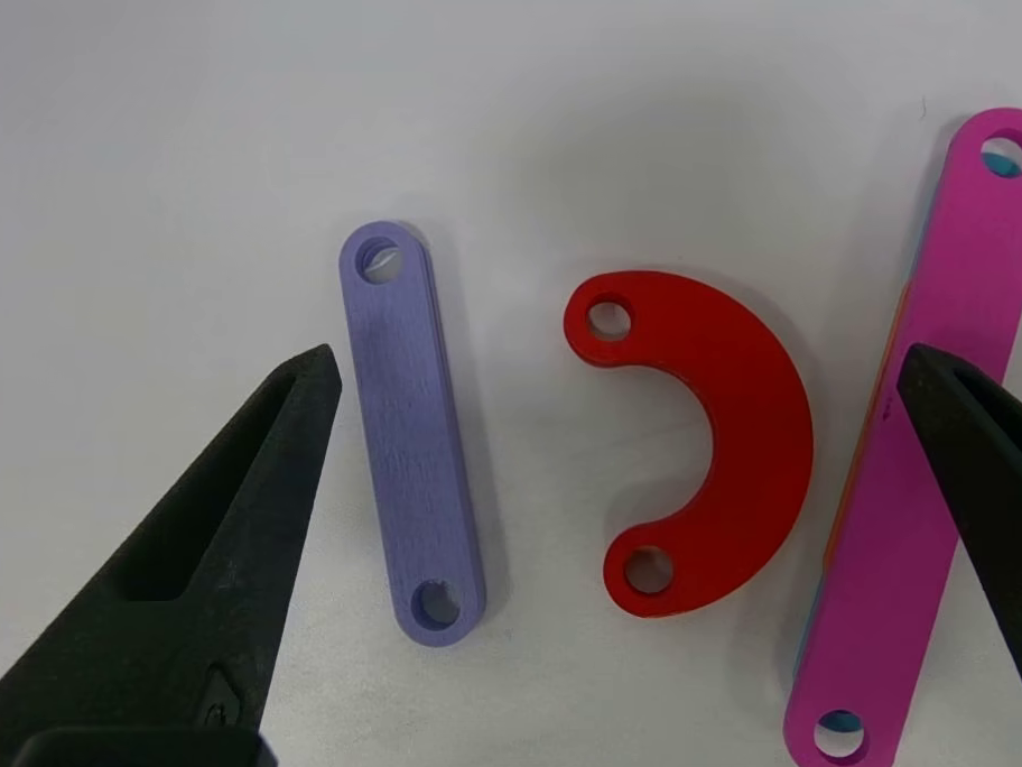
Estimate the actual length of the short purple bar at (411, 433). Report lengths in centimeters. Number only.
8.9
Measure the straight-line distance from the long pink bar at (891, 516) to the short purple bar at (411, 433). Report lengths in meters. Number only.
0.095
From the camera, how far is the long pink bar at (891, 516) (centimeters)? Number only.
13.6
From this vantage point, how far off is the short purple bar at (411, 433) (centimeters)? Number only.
14.9
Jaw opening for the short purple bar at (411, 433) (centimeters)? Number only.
2.0
